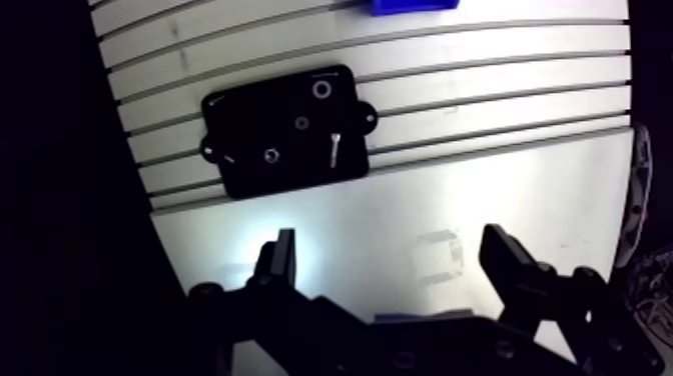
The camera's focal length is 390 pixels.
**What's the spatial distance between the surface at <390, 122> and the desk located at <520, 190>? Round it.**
0.23 metres

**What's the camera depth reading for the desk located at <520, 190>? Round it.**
0.53 metres

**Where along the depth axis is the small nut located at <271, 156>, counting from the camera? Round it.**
0.51 metres

